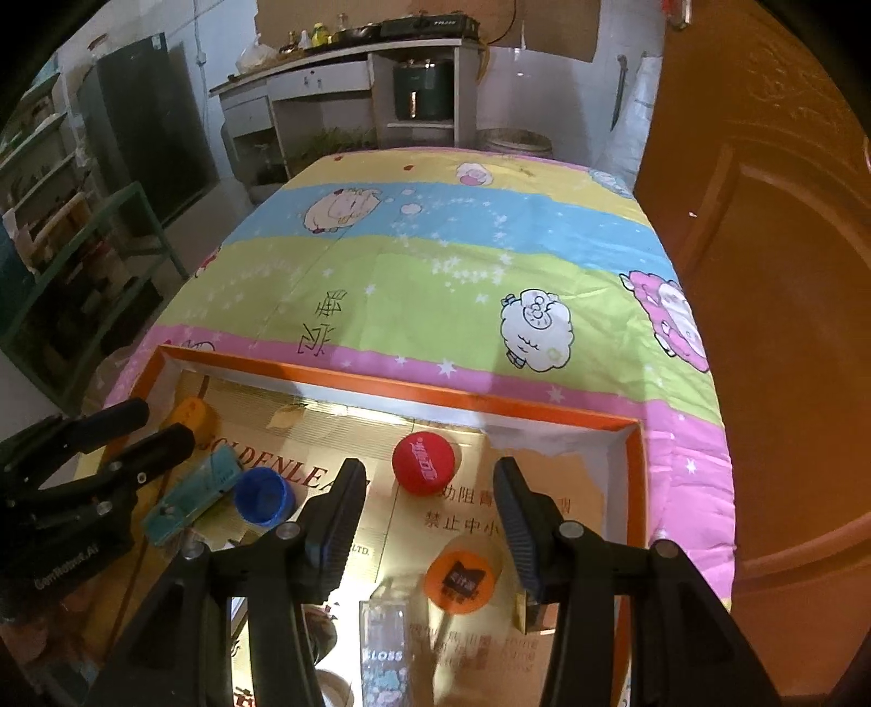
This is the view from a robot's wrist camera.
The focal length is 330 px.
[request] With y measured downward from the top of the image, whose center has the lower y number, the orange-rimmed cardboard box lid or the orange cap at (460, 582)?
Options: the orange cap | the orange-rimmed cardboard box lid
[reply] the orange-rimmed cardboard box lid
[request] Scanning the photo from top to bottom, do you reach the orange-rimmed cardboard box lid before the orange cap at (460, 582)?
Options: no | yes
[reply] yes
